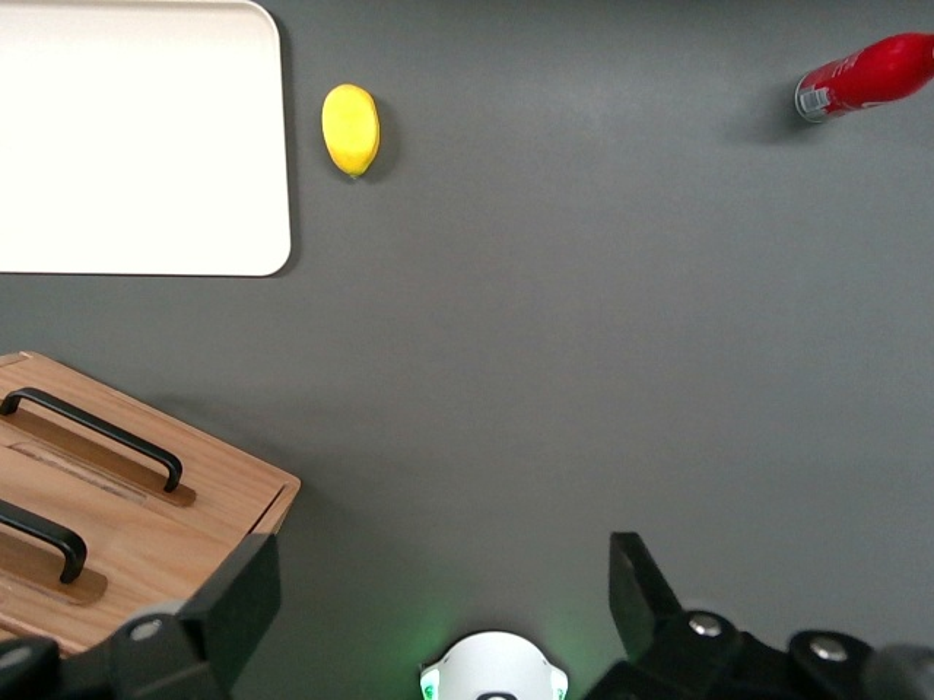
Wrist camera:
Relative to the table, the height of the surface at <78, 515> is 20.9 cm.
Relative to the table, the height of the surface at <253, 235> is 0.0 cm.
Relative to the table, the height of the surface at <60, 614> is 29.7 cm.
